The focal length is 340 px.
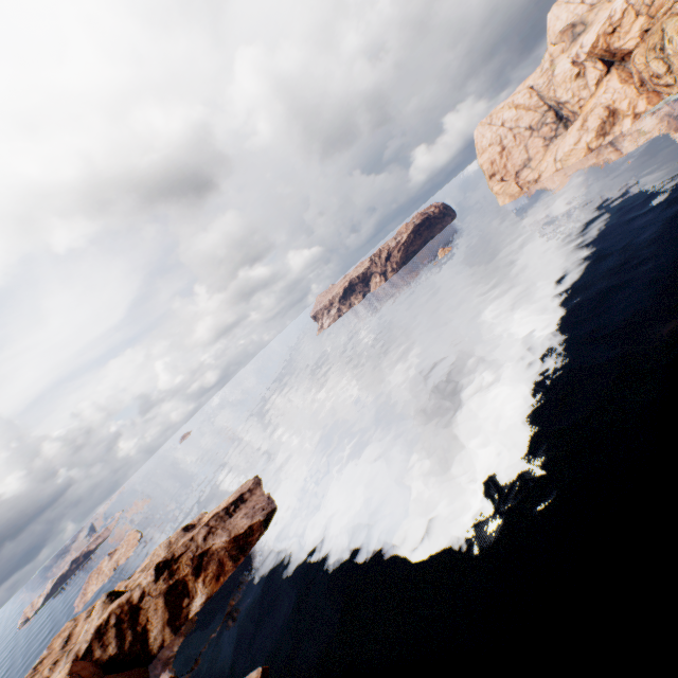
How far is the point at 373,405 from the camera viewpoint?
233ft

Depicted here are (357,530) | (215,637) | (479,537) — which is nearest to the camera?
(479,537)

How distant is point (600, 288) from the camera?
156ft

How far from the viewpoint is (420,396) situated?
5997cm

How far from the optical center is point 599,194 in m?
72.2

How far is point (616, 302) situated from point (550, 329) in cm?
803

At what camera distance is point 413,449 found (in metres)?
49.4

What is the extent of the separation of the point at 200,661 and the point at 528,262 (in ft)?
288

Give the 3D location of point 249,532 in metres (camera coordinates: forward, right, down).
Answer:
(61.78, -16.31, 35.23)

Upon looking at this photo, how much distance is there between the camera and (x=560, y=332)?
46344 millimetres

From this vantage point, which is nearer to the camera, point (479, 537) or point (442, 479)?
point (479, 537)

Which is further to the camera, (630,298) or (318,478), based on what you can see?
(318,478)

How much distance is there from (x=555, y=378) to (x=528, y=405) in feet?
15.1

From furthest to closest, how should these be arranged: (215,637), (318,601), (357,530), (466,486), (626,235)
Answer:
1. (626,235)
2. (215,637)
3. (357,530)
4. (318,601)
5. (466,486)

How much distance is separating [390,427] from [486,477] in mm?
23617

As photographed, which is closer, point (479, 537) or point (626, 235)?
point (479, 537)

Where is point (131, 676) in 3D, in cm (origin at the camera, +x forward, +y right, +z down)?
(5250, -3207, 5225)

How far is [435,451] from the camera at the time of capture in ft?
150

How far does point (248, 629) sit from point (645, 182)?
96.8 m

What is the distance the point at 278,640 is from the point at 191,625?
2589 cm

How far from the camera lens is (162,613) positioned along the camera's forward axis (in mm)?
57438

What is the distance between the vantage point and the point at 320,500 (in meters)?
56.8

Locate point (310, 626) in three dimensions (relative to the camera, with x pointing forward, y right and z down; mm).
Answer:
(37844, -3134, 32108)
